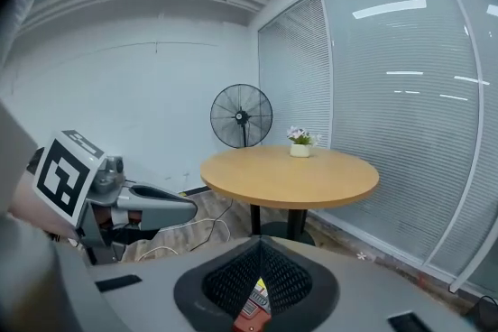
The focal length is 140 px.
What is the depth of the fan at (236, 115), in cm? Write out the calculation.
Real size ≈ 75.1 cm
Endpoints: (210, 115), (272, 115)
Size in pixels = 272 - 210 = 62 px
Depth = focal length * real size / size in pixels = 140 * 75.1 / 62 = 169.6 cm
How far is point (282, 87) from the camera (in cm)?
143.3
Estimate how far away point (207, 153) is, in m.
1.844
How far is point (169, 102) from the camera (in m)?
1.418
